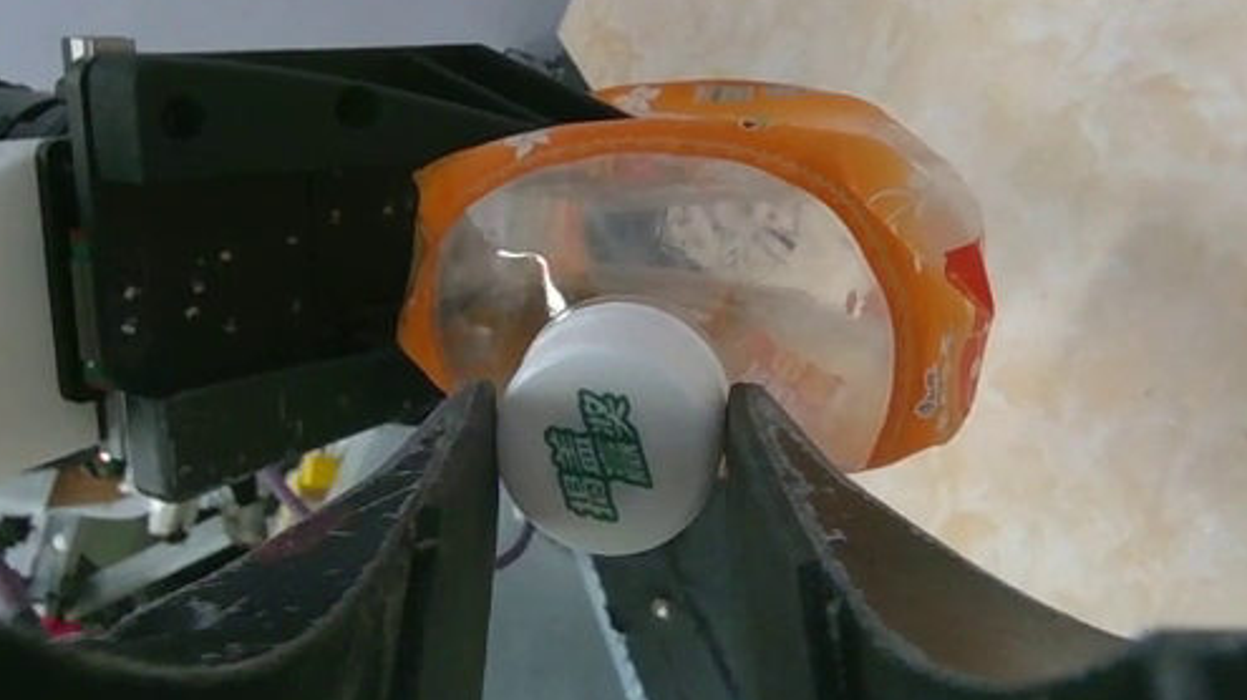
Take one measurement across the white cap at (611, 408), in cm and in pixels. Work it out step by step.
Actual size ≈ 3.2 cm
Opposite edges: (595, 551), (624, 304)
Size in pixels = √((624 − 595)² + (551 − 304)²) = 249 px
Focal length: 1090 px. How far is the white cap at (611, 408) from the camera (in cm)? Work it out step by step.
Depth = focal length × actual size / size in pixels = 1090 × 3.2 / 249 = 14.0 cm
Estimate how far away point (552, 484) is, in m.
0.140
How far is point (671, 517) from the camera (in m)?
0.139
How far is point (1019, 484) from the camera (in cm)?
34.5
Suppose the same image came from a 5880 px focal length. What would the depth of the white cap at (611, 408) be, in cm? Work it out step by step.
Depth = focal length × actual size / size in pixels = 5880 × 3.2 / 249 = 75.6 cm
